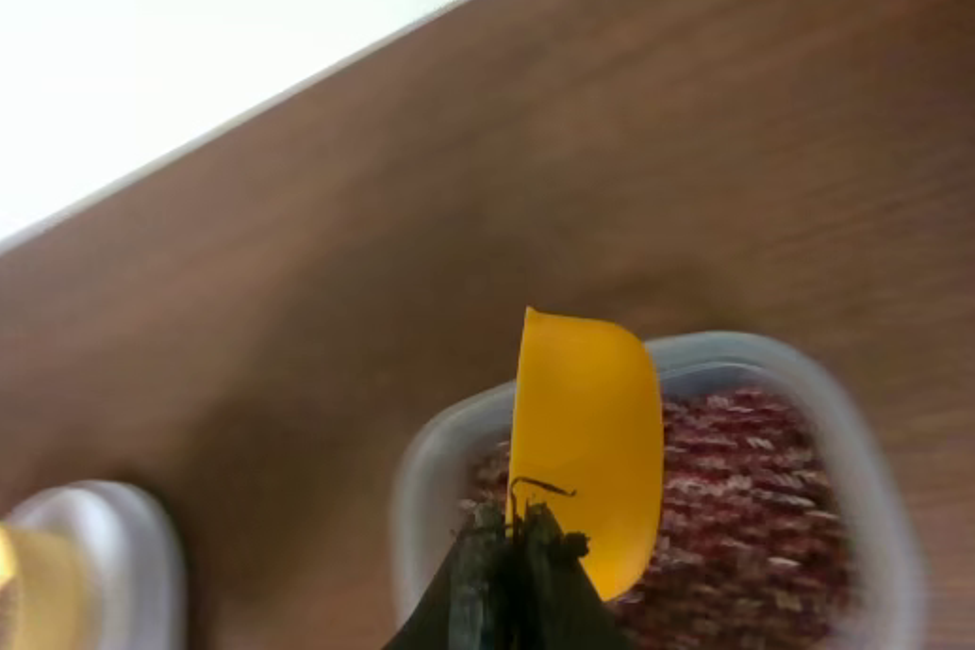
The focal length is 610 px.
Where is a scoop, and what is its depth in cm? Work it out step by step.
Location: (589, 406)
Edges: (512, 450), (661, 462)
Span in pixels = sqrt((661 - 512)^2 + (462 - 450)^2) = 149 px
Real span ≈ 3.1 cm
Depth = focal length * real span / span in pixels = 610 * 3.1 / 149 = 12.7 cm
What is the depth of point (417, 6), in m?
0.407
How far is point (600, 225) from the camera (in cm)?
31.5
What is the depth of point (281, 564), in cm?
33.5
